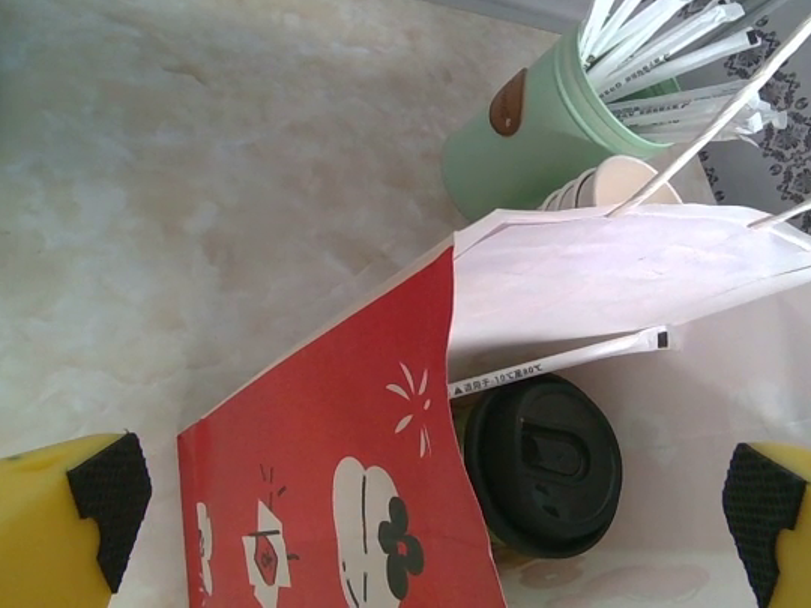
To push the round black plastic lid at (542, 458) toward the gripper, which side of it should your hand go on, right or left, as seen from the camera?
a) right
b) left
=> a
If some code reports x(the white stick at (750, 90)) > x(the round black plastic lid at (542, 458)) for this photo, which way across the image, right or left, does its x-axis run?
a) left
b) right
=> b
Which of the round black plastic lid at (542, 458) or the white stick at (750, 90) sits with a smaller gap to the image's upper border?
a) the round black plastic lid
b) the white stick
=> b
